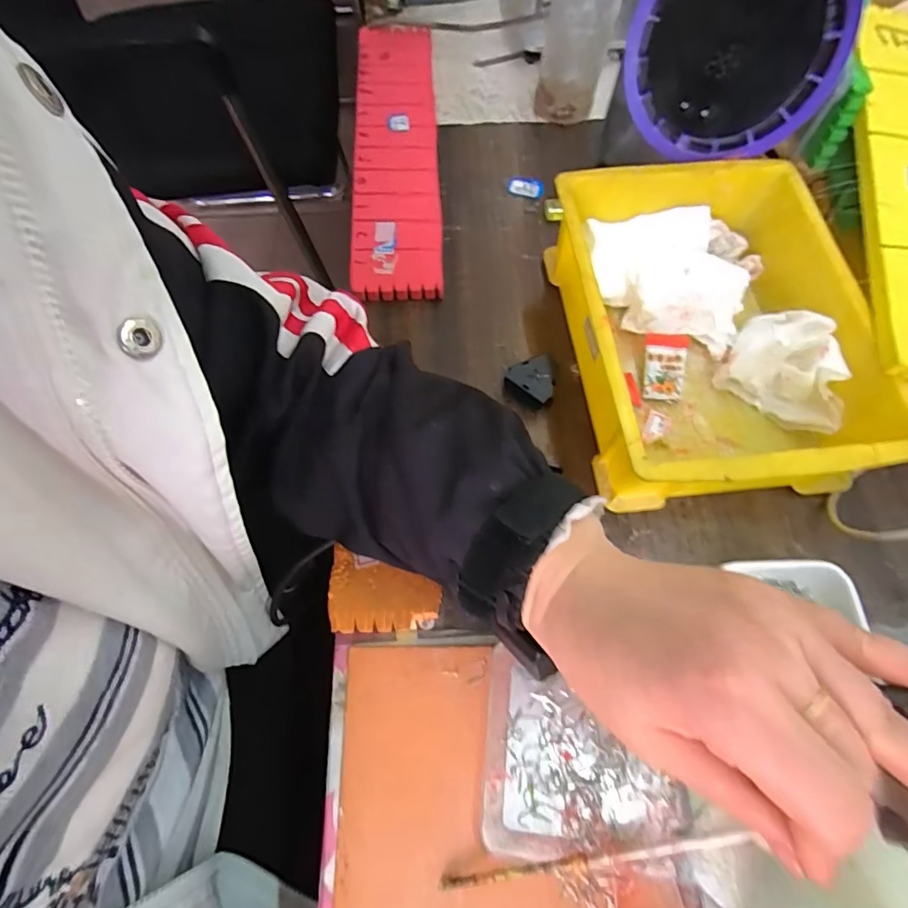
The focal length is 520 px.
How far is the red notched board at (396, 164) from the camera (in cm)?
48.6
